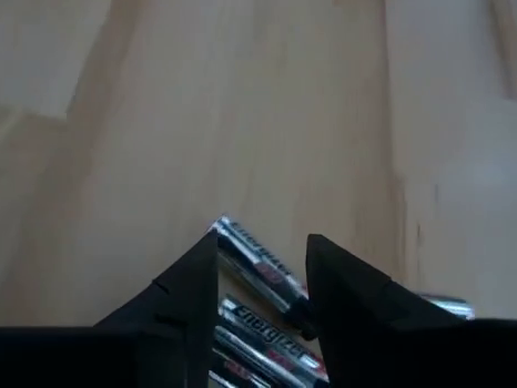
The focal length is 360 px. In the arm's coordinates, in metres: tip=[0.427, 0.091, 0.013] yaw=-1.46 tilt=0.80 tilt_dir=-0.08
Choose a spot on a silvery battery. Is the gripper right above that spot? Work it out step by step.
Silvery battery: at (253, 258)
Spot straight below the gripper: (244, 261)
Error right in the image: about 0.003 m
Error up in the image: about 0.001 m
Image right, in the arm's axes = (cos(yaw), sin(yaw)) = (cos(-1.46), sin(-1.46)) = (0.111, -0.994)
Image up, in the arm's axes = (-sin(yaw), cos(yaw)) = (0.994, 0.111)
Move = error right * image right + error up * image up = 0.003 * (0.111, -0.994) + 0.001 * (0.994, 0.111) = (0.001, -0.003) m
Target = tip + move = (0.427, 0.091) + (0.001, -0.003) = (0.428, 0.088) m
Length of the move = sqrt(0.001^2 + (-0.003)^2) = 0.003 m
Lined up (within 0.02 m)? 0.003 < 0.02, so yes
